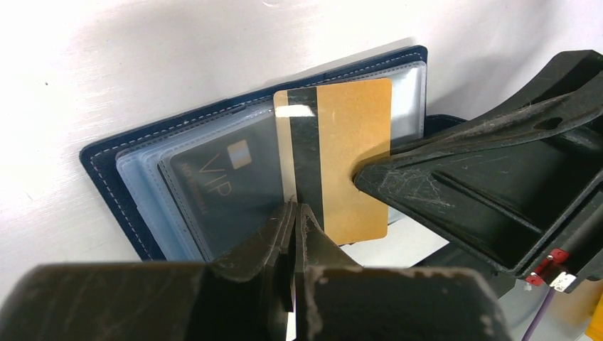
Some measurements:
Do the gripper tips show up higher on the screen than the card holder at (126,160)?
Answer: no
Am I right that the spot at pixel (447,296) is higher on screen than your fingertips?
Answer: no
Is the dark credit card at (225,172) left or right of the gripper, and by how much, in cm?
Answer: 3 centimeters to the left
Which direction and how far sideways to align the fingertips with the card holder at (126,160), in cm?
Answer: 6 centimeters to the left
